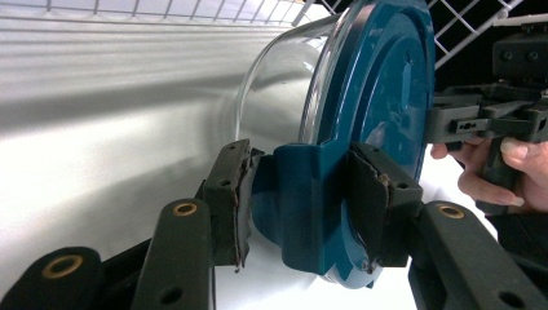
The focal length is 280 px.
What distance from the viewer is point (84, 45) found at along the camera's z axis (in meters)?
0.165

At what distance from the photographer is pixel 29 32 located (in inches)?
5.89

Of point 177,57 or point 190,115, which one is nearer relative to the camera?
point 190,115

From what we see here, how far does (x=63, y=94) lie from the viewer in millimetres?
143

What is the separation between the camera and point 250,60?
0.860 ft

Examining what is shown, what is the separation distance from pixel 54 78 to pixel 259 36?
7.75 inches

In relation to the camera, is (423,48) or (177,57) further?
(177,57)

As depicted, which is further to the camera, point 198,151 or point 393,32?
point 198,151

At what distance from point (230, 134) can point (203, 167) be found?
0.036 metres

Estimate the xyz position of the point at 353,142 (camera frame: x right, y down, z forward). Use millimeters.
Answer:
(29, -5, 103)

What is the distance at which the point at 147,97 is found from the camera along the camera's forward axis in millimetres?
173

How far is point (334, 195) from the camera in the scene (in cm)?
9.5

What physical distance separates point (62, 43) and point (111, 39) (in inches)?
1.13

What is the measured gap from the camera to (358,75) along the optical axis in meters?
0.098

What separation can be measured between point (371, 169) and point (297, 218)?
0.029 m

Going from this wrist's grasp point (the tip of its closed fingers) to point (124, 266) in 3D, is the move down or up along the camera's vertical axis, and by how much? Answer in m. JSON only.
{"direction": "down", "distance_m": 0.018}

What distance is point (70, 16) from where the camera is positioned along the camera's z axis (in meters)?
0.170

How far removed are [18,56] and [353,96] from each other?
0.539ft

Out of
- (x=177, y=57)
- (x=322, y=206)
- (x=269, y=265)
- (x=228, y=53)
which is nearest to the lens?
(x=322, y=206)

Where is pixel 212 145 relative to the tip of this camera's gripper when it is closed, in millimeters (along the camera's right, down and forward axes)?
(-50, -14, 70)

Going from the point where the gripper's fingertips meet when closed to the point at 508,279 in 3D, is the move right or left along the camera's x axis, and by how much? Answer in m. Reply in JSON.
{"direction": "right", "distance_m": 0.029}

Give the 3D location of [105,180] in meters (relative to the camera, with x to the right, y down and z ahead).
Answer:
(-0.081, 0.012, 0.134)

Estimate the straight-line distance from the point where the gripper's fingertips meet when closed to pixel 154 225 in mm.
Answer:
77

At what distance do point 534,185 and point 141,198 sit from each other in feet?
0.961

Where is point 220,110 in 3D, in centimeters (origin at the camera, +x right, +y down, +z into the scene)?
(-3.9, -3.3, 20.4)

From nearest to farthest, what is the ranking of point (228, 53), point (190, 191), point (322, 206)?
point (322, 206) → point (190, 191) → point (228, 53)

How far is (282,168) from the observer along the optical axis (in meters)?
0.092
